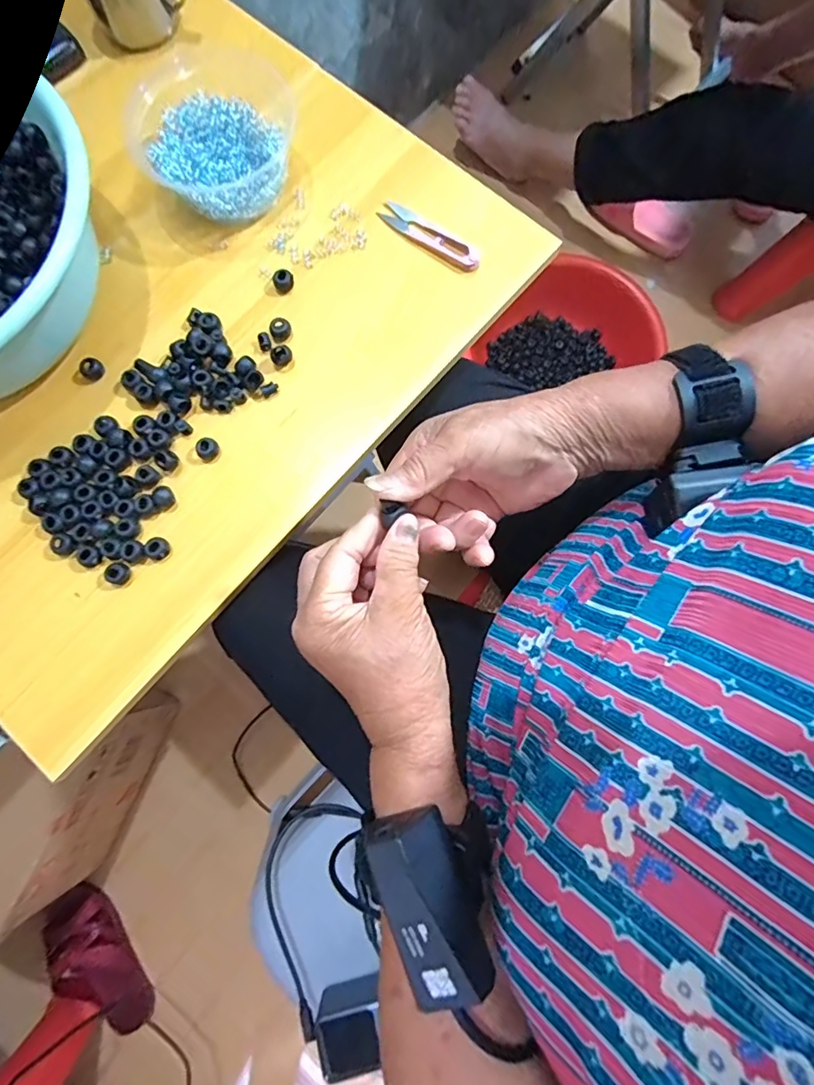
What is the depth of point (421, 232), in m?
0.438
